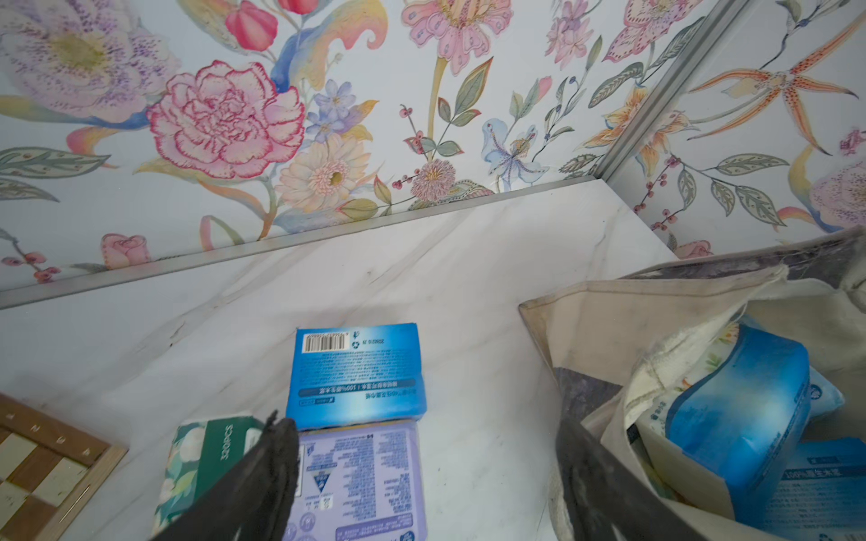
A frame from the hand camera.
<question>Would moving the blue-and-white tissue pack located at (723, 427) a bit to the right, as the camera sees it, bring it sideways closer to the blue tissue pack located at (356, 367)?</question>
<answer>no</answer>
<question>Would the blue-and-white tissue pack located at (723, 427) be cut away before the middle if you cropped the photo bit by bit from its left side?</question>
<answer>no</answer>
